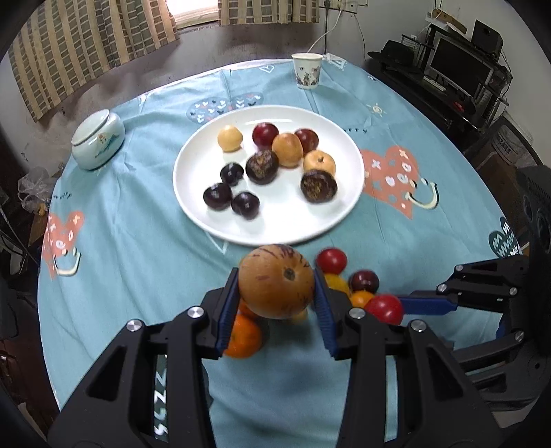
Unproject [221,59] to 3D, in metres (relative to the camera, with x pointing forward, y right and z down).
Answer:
(0.807, -0.269, -0.788)

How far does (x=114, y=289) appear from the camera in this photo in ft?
0.661

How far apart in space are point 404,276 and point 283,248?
0.629 feet

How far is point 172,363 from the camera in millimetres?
48

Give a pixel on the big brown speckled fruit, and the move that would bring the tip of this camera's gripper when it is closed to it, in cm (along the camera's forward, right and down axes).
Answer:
[276,281], offset (-3.4, 0.0, -0.5)

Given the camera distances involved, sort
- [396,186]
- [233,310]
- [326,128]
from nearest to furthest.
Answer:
[233,310]
[396,186]
[326,128]

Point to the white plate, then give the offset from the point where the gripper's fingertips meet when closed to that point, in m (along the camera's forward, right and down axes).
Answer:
(206, 221), offset (0.098, -0.077, -0.032)

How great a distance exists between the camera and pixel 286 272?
0.100m

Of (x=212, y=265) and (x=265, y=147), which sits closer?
(x=212, y=265)

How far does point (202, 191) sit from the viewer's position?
0.266 meters

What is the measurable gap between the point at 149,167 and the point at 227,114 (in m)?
0.158

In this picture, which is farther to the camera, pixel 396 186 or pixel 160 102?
pixel 160 102

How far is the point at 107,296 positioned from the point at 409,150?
53.0 cm

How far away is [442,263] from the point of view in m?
0.217

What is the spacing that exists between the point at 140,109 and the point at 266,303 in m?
0.576

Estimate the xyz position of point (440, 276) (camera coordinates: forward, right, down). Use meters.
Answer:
(0.210, 0.218, 0.076)

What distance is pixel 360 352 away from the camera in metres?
0.055

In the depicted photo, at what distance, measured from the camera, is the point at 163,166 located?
0.999 ft

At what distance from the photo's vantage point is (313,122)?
0.316 metres

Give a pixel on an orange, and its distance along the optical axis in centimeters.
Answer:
(242, 336), 16.2 centimeters
